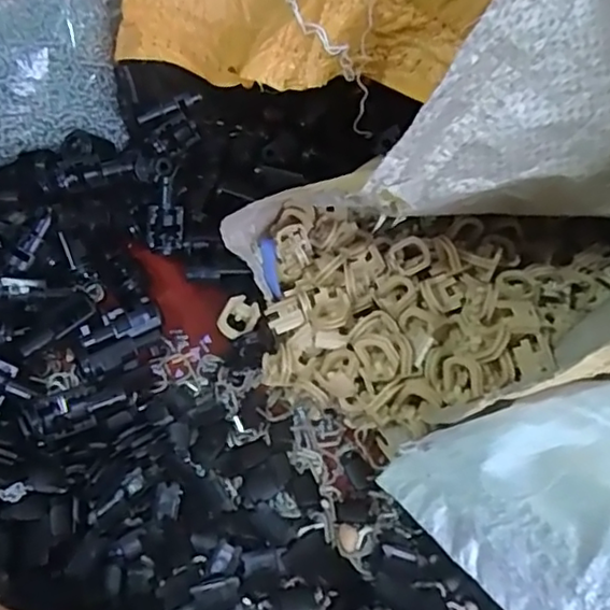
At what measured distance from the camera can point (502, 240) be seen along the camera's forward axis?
1.424 feet

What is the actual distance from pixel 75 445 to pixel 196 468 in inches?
2.74

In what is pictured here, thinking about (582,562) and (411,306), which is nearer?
(582,562)

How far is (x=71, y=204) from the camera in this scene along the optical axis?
0.399m

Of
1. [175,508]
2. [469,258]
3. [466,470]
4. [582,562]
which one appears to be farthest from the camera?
[469,258]

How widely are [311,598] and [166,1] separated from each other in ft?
1.251

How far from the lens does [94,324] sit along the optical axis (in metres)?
0.392

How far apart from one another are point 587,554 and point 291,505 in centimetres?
15.0

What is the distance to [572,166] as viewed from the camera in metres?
0.313

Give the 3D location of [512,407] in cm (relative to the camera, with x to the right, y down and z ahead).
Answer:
(9.1, 4.4, 31.8)

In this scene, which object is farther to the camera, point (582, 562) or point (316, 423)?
point (316, 423)

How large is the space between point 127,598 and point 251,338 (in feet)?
0.502

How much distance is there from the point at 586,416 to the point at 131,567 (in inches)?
9.07

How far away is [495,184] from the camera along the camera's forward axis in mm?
316

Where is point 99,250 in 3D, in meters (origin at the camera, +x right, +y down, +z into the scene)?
(-0.138, -0.037, 0.415)

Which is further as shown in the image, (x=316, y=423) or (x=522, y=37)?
(x=316, y=423)

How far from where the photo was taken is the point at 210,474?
37.2 cm

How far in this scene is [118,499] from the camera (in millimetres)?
350

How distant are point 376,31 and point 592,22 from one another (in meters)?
0.156

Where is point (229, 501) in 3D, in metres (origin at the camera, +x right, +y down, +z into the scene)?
(-0.044, 0.107, 0.368)

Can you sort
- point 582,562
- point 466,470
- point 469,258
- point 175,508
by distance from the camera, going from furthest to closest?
point 469,258
point 175,508
point 466,470
point 582,562

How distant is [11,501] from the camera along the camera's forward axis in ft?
1.101

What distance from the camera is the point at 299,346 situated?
1.289 ft
